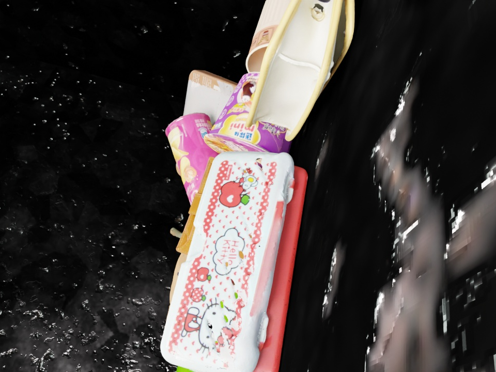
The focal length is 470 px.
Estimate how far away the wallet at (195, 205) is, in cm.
58.9
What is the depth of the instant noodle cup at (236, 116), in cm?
59.4
